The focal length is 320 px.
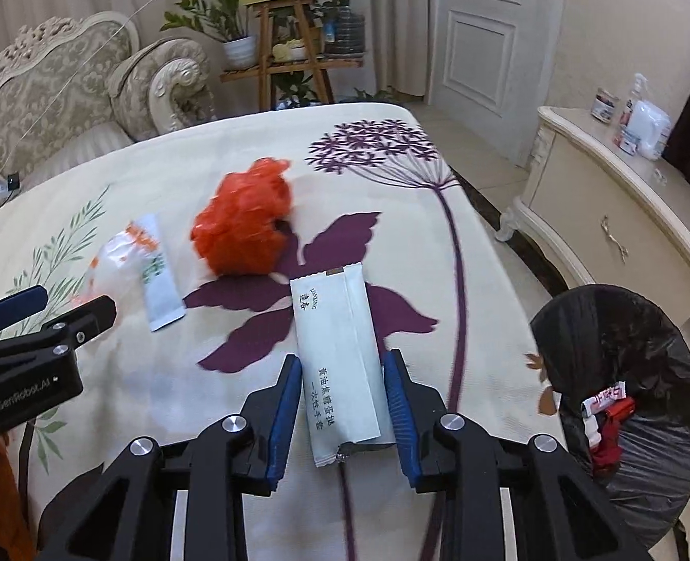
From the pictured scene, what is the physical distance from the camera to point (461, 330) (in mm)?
140

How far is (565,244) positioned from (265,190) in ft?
3.048

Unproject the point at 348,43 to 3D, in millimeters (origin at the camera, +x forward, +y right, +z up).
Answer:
(948, 14, 895)

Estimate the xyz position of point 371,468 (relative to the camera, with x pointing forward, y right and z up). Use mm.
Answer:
(105, 10, -72)

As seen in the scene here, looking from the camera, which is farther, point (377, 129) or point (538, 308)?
point (538, 308)

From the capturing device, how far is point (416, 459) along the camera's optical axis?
67 millimetres

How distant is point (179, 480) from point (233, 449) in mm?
18

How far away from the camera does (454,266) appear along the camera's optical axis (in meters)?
0.165

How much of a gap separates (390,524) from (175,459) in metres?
0.080

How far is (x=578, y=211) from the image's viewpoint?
2.225 feet

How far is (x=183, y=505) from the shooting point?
0.092 metres

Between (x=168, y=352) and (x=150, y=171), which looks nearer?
(x=168, y=352)

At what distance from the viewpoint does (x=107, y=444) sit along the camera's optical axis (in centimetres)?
10.8

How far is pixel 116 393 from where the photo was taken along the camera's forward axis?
126 millimetres

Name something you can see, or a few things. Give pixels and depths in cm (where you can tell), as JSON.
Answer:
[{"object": "bin", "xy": [647, 352]}, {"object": "white wrapper", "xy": [338, 352], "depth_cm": 12.3}]

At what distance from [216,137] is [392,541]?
1.154 ft

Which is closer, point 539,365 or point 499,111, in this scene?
point 539,365

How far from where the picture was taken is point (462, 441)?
6.7 centimetres
